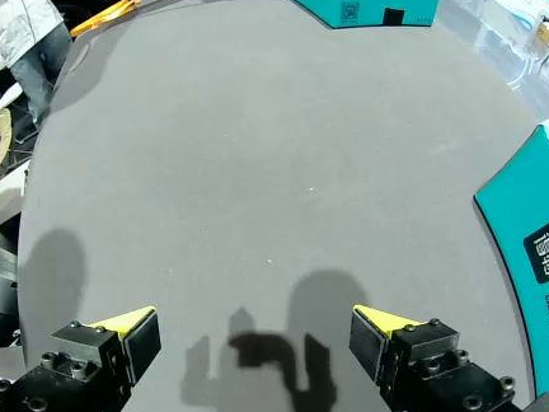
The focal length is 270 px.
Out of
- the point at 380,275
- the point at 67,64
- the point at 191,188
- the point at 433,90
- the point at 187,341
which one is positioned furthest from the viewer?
the point at 67,64

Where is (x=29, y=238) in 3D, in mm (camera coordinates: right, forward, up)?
(-350, 267, -44)

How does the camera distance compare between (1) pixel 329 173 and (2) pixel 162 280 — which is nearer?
(2) pixel 162 280

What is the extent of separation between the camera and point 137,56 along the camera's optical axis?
1.435 ft

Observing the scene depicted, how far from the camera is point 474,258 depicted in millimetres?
238

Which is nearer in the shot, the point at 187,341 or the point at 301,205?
the point at 187,341

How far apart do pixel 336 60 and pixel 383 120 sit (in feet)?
0.473

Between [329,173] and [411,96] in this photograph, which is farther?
[411,96]

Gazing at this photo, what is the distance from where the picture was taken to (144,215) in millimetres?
276

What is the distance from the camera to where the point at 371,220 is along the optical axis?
0.868 ft

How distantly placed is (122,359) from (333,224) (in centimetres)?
22.5

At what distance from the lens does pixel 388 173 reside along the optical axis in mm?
289

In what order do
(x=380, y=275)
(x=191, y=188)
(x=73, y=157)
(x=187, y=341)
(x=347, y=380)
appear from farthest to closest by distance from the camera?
(x=73, y=157) → (x=191, y=188) → (x=380, y=275) → (x=187, y=341) → (x=347, y=380)

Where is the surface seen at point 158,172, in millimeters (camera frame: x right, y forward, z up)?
(-139, 302, 42)

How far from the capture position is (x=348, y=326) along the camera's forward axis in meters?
0.219

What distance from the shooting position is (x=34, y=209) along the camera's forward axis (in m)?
0.288

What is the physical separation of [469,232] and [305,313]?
0.211m

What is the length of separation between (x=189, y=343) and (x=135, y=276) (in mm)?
91

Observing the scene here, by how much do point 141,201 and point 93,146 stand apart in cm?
15.2

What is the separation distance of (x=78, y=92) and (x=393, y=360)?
24.39 inches

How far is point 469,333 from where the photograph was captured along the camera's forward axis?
0.665ft

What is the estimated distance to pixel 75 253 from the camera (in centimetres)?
25.7

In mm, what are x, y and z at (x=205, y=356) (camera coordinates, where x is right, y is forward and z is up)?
(-61, 211, -136)
